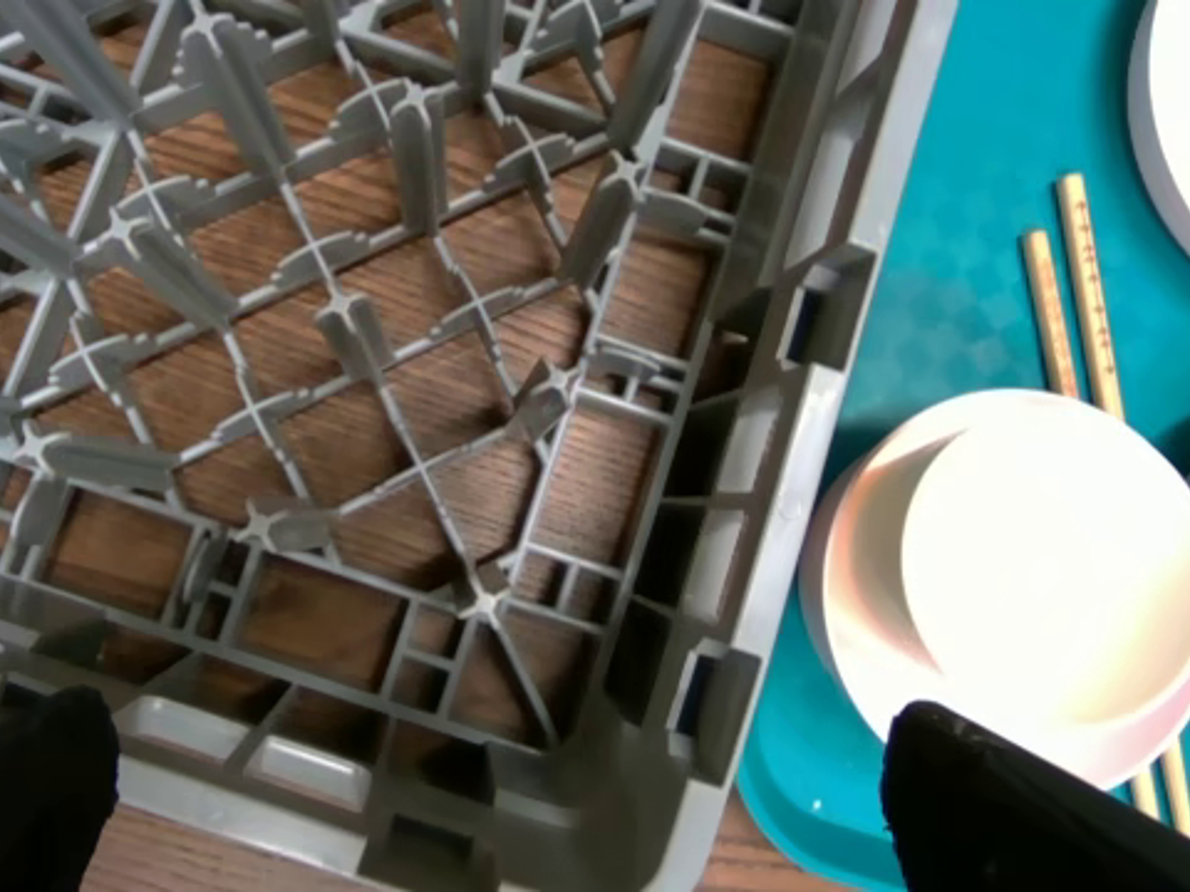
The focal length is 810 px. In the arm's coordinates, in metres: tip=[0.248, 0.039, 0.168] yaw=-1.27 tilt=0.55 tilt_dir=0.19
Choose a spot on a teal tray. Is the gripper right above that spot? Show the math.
Teal tray: pixel (1027, 122)
Going straight down, the gripper lands at: (462, 603)
Error right in the picture ≈ 0.203 m
Error up in the picture ≈ 0.174 m
Picture right, in the arm's axes = (cos(yaw), sin(yaw)) = (cos(-1.27), sin(-1.27)) = (0.296, -0.955)
Picture up, in the arm's axes = (-sin(yaw), cos(yaw)) = (0.955, 0.296)
Move = error right · picture right + error up · picture up = 0.203 · (0.296, -0.955) + 0.174 · (0.955, 0.296) = (0.226, -0.142) m
Goal = tip + move = (0.248, 0.039) + (0.226, -0.142) = (0.474, -0.103) m
Length of the move = √(0.226² + (-0.142)²) = 0.267 m
Lined up (within 0.02 m)? 0.267 ≥ 0.02, so no
